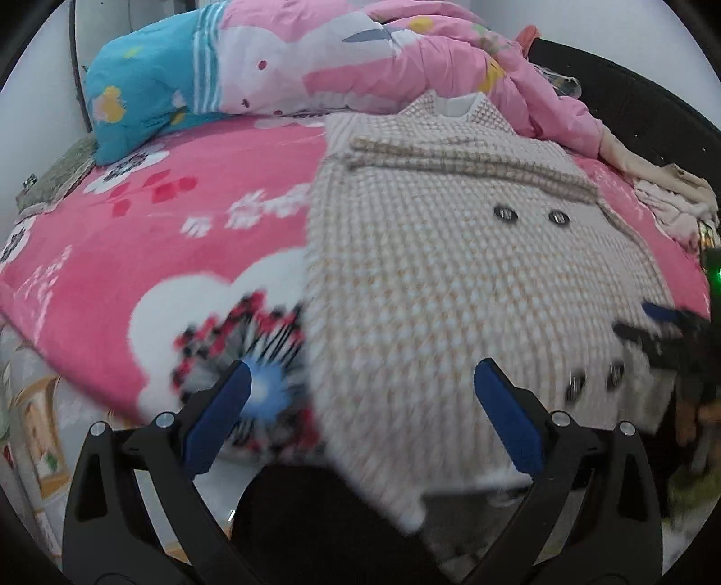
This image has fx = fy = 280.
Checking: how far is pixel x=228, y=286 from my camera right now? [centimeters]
19.3 centimeters

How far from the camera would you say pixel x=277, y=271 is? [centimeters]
20.3 centimeters

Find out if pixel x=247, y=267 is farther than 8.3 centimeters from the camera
Yes

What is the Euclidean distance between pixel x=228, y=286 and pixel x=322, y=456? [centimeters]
14.3 centimeters

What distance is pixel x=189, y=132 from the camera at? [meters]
0.492 meters

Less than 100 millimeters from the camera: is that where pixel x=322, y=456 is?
No

